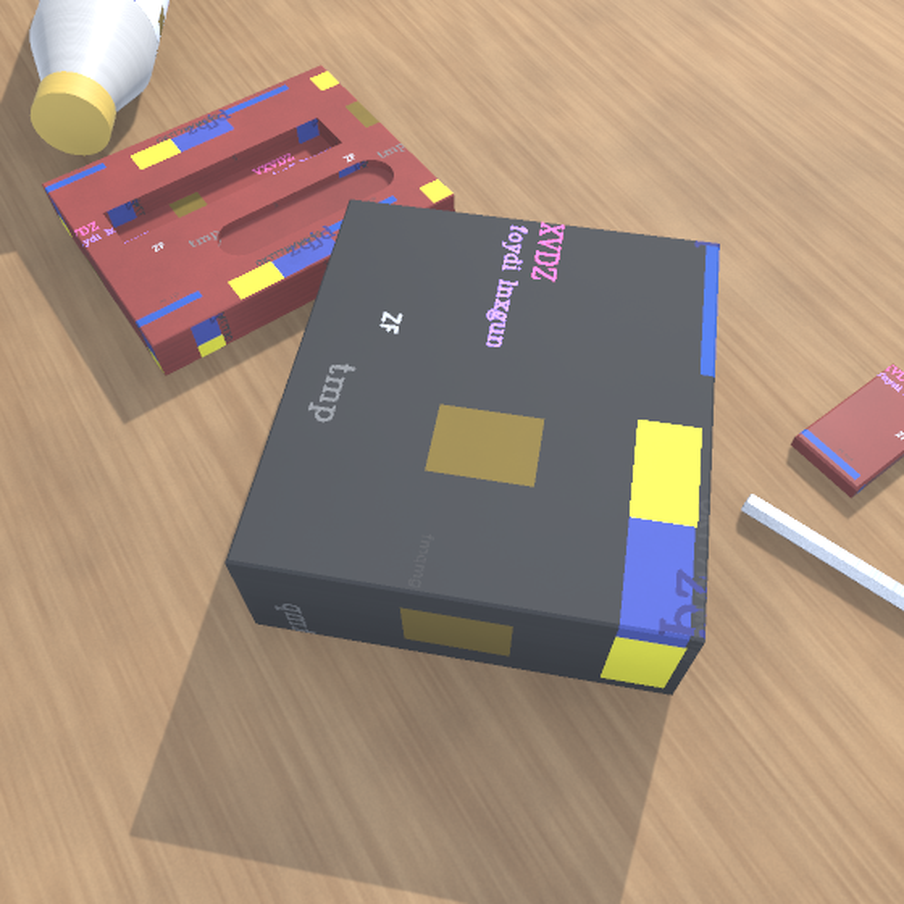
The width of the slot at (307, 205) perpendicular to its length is 1.9 cm.
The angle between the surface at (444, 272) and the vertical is 90°.
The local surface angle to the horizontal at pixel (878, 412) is 0°.
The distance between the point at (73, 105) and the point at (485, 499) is 24.1 cm.
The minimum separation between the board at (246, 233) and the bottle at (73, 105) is 0.8 cm.
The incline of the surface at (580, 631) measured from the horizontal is 90°.
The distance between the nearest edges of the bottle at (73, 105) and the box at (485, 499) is 12.1 cm.
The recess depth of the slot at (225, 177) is 0.9 cm.
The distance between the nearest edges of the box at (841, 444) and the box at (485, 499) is 3.5 cm.
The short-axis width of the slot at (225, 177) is 1.9 cm.
